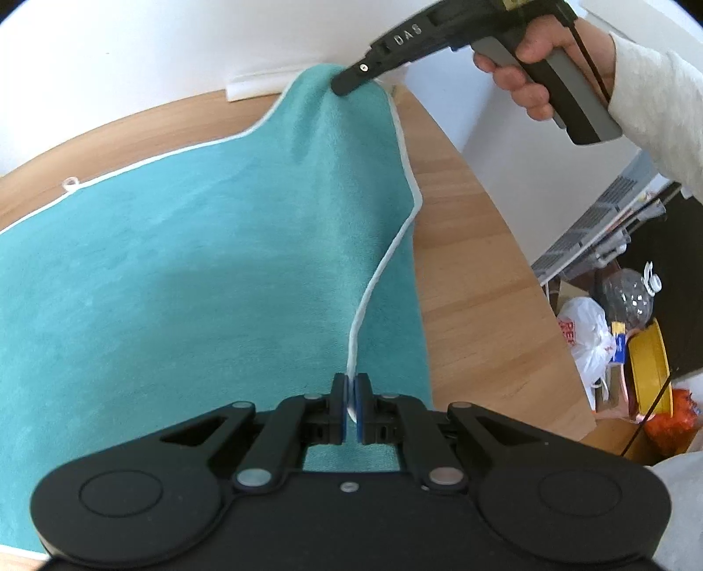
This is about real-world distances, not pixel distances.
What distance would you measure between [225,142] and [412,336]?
9.62 inches

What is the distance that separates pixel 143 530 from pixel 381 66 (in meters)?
0.235

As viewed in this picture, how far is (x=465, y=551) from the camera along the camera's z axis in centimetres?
3.9

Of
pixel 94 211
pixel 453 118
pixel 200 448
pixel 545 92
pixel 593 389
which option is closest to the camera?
pixel 200 448

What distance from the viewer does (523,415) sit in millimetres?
205

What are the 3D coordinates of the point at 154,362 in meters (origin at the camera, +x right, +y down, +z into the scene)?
(-0.129, 0.039, 0.183)

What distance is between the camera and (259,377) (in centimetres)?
19.1

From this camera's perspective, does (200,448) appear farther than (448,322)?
No

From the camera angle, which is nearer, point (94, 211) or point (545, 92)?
point (545, 92)

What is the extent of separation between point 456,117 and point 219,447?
23.23 inches

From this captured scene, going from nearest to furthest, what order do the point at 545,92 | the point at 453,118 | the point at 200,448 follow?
the point at 200,448 < the point at 545,92 < the point at 453,118

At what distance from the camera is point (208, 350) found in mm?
193

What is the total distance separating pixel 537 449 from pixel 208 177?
28.9cm

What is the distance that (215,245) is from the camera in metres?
0.224

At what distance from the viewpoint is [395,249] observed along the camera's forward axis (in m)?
0.226

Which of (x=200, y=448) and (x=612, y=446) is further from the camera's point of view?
(x=612, y=446)

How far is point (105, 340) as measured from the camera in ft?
0.595

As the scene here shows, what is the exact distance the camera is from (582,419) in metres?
0.209

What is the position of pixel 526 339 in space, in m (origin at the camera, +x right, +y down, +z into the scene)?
(0.134, 0.029, 0.229)

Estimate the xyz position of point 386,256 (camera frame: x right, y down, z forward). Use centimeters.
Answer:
(2.3, -3.1, 22.0)

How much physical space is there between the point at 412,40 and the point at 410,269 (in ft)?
0.504

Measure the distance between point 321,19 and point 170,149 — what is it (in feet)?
0.723

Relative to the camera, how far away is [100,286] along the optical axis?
196 mm
